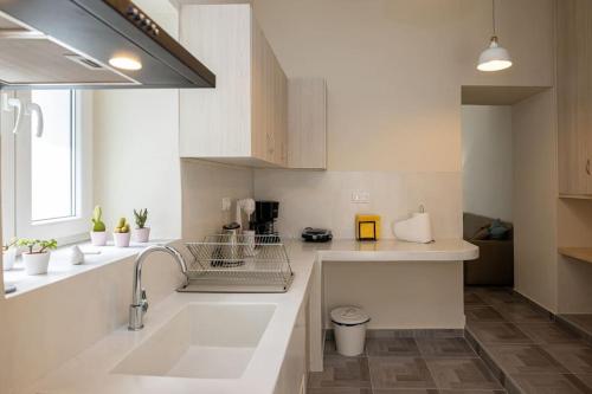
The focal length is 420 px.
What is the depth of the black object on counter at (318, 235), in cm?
318.4
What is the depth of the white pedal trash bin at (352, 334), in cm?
303.1
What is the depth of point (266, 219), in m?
3.147
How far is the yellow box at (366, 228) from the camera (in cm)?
325.6
